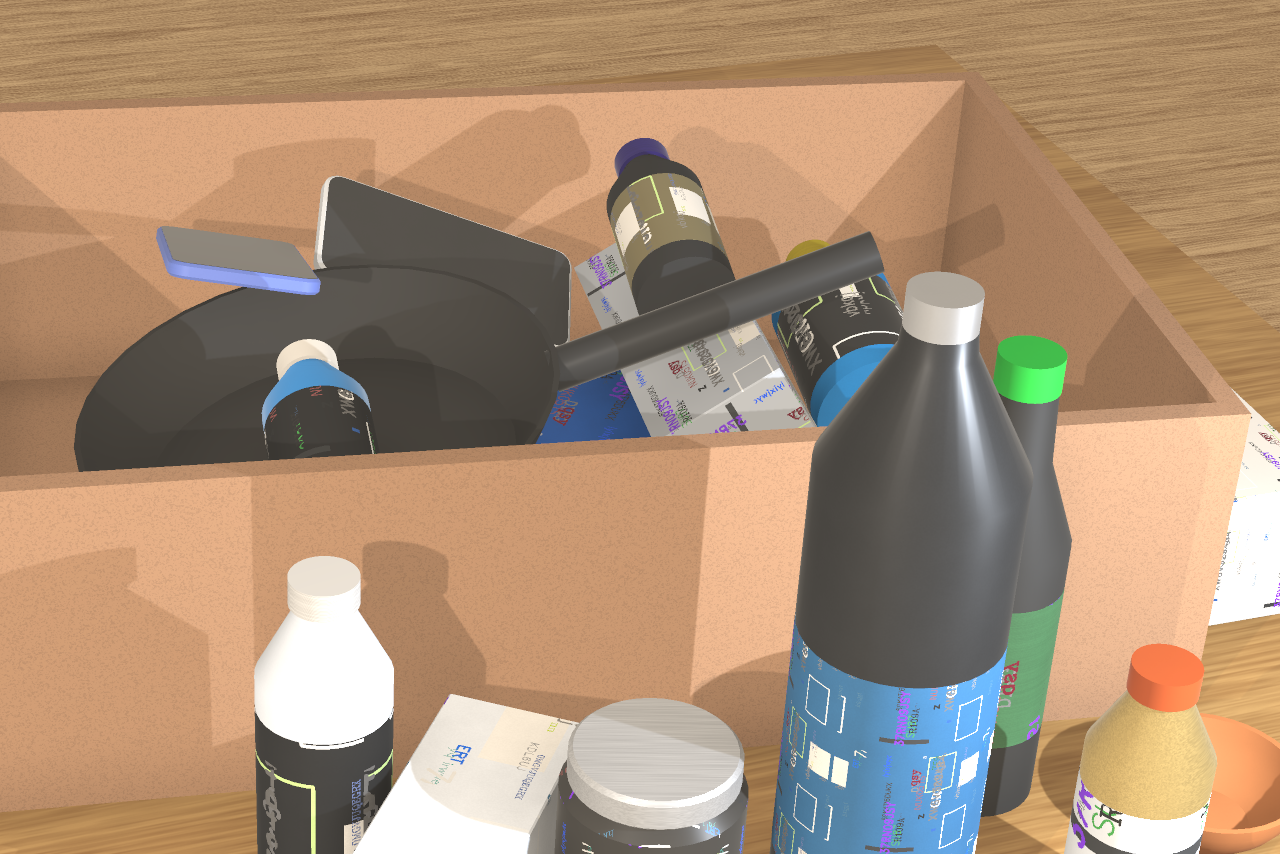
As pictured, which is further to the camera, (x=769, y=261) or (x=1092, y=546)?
(x=769, y=261)

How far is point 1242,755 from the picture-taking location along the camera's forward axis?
1.257 metres

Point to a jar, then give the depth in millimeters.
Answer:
(652,782), 1085 millimeters

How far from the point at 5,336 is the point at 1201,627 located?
685 mm

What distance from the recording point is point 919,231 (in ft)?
5.250

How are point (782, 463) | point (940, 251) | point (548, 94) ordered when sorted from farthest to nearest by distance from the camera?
point (940, 251) → point (548, 94) → point (782, 463)

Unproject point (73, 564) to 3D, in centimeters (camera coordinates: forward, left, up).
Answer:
(113.9, 24.3, -5.9)

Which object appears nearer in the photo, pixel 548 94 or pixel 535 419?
pixel 535 419

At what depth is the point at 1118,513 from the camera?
4.088 ft

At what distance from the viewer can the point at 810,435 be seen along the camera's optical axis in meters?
1.192

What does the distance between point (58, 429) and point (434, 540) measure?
388 millimetres

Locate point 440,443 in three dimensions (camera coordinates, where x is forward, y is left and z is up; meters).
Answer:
(1.331, 0.100, -0.008)

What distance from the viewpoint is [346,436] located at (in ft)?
4.068

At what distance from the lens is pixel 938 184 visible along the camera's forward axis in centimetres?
158.6

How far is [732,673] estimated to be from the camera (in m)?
1.246

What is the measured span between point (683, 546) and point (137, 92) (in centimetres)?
267.4

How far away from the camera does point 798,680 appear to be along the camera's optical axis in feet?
3.579

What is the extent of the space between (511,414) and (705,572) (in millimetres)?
176
